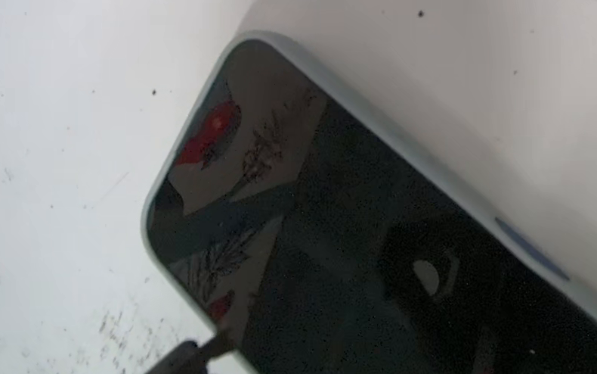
depth at the case at [531, 250]: 4.5 inches
the dark phone at [414, 296] distance from viewpoint: 5.1 inches
pixel [71, 350]-pixel [152, 75] closer to camera: pixel [152, 75]
larger camera distance pixel [338, 191] or pixel [200, 364]: pixel [338, 191]
camera-to-pixel [129, 207] distance: 7.9 inches
